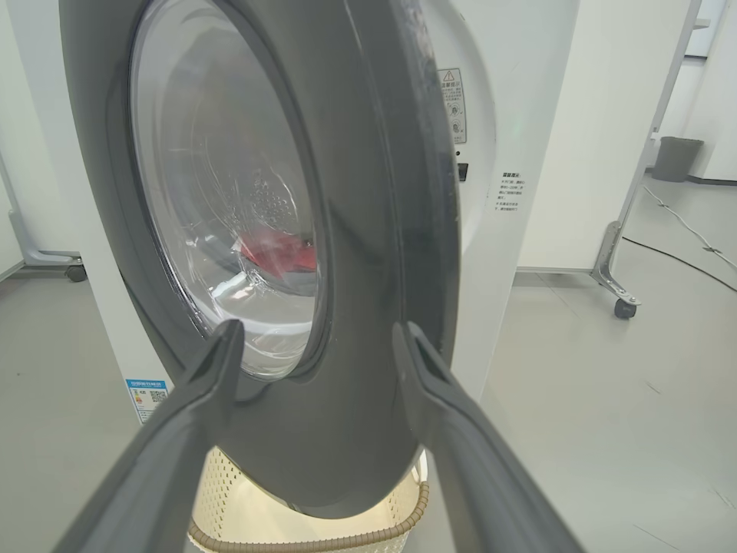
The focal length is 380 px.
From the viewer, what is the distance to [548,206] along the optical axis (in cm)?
114.4

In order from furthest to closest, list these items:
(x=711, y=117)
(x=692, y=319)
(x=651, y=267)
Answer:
(x=711, y=117), (x=651, y=267), (x=692, y=319)

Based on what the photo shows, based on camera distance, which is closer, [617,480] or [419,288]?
[419,288]

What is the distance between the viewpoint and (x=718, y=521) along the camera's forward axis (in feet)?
1.892

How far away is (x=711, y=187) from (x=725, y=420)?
9.729ft

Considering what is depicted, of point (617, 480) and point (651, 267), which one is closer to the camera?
point (617, 480)

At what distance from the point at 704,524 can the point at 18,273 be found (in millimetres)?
1870

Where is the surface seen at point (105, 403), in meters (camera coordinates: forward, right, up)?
(0.687, -0.532, -0.258)

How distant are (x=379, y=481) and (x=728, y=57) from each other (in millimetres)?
3809

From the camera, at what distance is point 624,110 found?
3.382 feet

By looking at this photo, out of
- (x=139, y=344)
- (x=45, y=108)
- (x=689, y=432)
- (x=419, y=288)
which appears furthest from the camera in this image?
(x=689, y=432)

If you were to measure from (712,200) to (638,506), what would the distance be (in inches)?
109.25

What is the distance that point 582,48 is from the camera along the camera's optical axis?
95.2 centimetres

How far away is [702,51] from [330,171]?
3.856 m

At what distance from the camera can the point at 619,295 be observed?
3.763 ft

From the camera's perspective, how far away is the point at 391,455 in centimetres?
17.9

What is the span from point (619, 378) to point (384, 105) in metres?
0.992

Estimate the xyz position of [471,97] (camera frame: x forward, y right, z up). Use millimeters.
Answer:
(436, 112, 196)

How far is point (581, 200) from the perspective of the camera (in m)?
1.142

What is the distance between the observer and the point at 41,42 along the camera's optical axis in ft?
1.230

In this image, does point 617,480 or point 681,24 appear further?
point 681,24

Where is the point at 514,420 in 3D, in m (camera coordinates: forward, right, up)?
(0.742, 0.280, -0.279)

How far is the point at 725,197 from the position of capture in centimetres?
265.3
